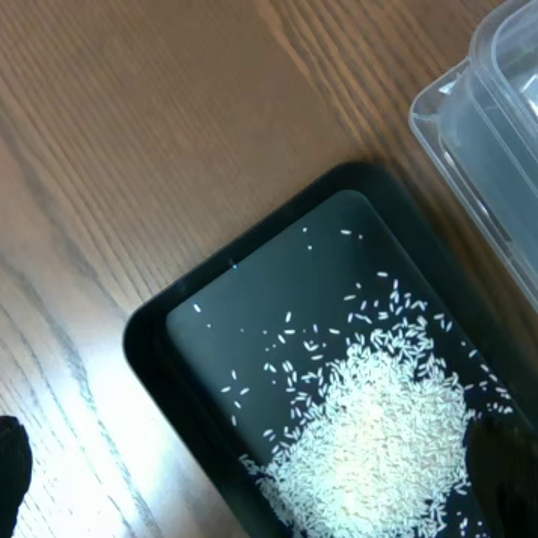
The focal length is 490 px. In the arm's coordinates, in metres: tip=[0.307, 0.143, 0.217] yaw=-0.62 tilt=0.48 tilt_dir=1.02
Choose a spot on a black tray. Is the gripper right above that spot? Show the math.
Black tray: at (204, 332)
Going straight down, the gripper lands at: (252, 328)
Offset right in the picture ≈ -0.032 m
Offset up in the picture ≈ -0.003 m
Picture right, in the arm's axes = (cos(yaw), sin(yaw)) = (cos(-0.62), sin(-0.62)) = (0.814, -0.581)
Picture up, in the arm's axes = (-sin(yaw), cos(yaw)) = (0.581, 0.814)
Move = offset right × picture right + offset up × picture up = -0.032 × (0.814, -0.581) + (-0.003) × (0.581, 0.814) = (-0.028, 0.016) m
New position = tip + move = (0.307, 0.143) + (-0.028, 0.016) = (0.279, 0.159) m
Distance to move = √((-0.028)² + 0.016²) = 0.032 m
Lined up (within 0.02 m)? 0.032 ≥ 0.02, so no
